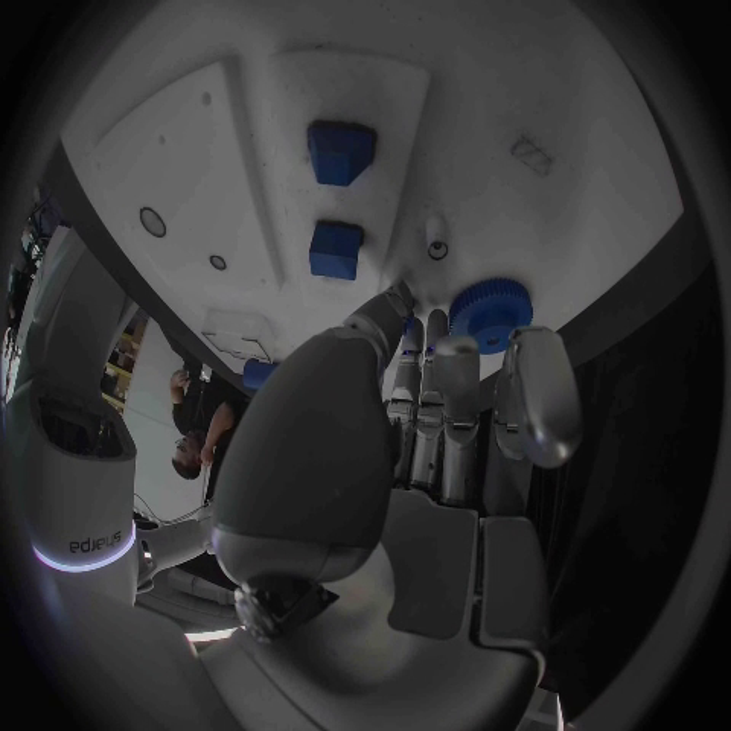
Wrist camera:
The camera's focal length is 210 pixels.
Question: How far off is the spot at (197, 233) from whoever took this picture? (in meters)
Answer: 0.086 m

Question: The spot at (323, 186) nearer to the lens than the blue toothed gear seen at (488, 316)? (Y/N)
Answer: Y

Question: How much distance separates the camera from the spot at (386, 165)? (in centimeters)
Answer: 6.4 cm

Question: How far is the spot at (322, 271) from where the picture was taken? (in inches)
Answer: 3.5 in

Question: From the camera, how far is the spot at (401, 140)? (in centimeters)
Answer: 5.6 cm

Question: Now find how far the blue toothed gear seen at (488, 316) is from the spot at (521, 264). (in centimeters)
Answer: 3.4 cm

